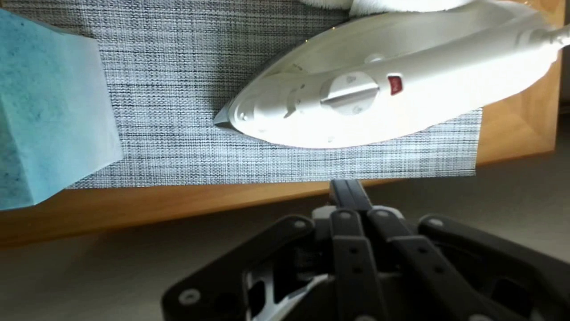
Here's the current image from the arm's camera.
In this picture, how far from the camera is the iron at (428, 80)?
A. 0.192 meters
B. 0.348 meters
A. 0.192 meters
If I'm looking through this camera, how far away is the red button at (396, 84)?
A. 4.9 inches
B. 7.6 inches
B. 7.6 inches
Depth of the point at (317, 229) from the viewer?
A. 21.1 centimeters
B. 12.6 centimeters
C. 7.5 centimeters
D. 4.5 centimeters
B. 12.6 centimeters
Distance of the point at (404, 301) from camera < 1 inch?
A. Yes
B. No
B. No
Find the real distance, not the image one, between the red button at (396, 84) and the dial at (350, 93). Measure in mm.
28 millimeters
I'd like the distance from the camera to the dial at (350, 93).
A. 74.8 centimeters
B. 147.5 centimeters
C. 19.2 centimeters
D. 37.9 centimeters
C. 19.2 centimeters
